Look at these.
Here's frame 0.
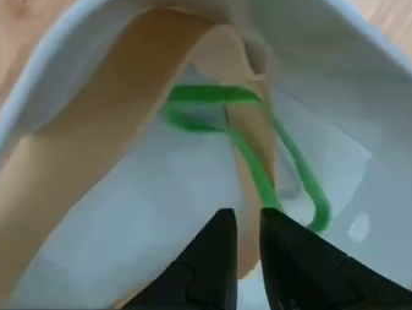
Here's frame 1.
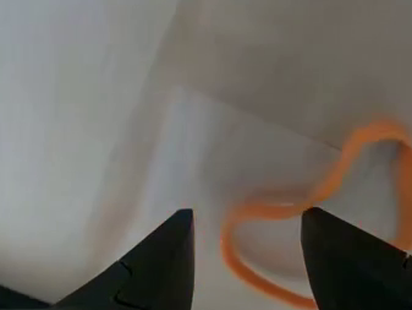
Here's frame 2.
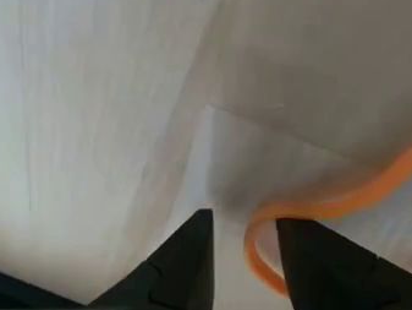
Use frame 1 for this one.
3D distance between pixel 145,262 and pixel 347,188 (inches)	2.4
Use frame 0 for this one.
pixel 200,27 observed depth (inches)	5.0
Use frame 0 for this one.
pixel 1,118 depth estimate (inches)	4.6
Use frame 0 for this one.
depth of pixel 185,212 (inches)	5.8
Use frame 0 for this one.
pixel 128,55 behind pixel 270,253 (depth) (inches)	1.3
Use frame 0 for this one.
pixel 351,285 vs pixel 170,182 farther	pixel 170,182
